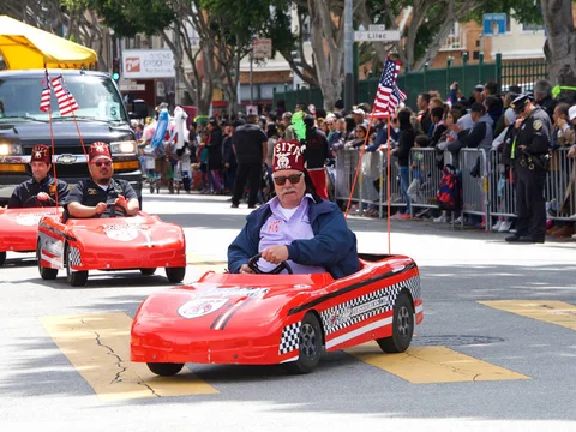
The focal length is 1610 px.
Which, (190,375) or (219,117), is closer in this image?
(190,375)

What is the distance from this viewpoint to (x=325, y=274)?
10495mm

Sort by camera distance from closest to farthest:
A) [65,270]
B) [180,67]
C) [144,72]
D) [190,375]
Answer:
[190,375], [65,270], [180,67], [144,72]

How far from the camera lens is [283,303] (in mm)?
9875

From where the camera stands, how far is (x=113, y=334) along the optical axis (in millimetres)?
12456

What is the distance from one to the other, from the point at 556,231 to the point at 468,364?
41.5ft

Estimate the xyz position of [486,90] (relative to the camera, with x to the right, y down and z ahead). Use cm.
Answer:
(306, -193, 2481)

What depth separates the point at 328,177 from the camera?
31040mm

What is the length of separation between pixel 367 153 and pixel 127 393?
20.0m

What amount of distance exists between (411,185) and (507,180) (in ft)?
12.5

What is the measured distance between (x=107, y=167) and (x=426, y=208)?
11644 mm

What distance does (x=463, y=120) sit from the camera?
25.0 metres

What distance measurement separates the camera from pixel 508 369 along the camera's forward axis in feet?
33.1

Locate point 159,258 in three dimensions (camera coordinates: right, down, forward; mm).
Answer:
(-1274, 421, 15887)

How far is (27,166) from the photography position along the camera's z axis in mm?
25071

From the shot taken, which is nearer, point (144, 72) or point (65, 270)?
point (65, 270)

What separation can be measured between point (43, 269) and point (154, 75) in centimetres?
6055

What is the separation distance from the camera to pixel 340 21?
4792 cm

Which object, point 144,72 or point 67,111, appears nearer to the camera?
point 67,111

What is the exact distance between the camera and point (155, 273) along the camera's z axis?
58.3 feet

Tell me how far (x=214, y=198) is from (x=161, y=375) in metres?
28.8

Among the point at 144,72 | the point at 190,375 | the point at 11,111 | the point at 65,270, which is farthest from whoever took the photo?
the point at 144,72

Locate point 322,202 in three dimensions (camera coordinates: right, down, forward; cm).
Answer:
(23, -9, 1098)
